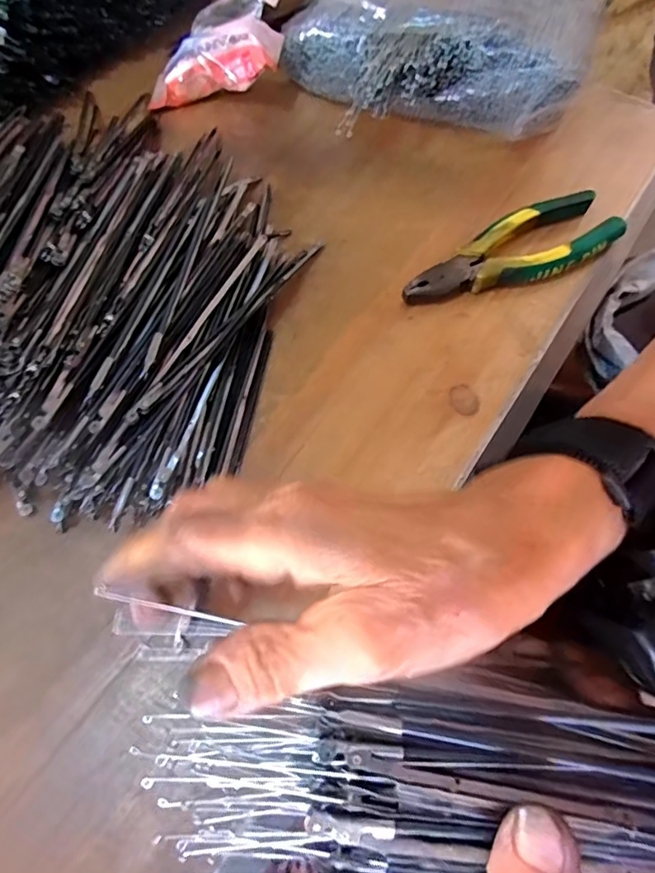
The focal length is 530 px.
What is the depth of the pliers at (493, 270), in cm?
35.5
